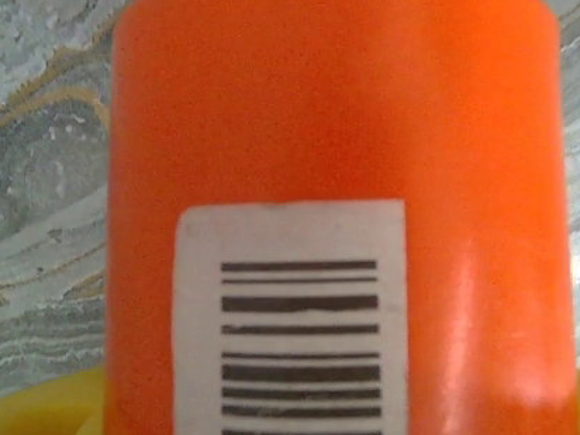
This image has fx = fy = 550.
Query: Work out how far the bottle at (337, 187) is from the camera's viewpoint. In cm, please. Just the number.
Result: 5.3
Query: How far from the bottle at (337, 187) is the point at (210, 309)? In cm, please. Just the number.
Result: 1.7
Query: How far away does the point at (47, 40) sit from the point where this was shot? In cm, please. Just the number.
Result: 10.7
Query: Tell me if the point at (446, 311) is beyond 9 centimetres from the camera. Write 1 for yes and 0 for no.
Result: 0
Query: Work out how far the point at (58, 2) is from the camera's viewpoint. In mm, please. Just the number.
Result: 107
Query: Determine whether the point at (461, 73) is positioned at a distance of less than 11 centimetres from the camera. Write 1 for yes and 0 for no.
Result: 1
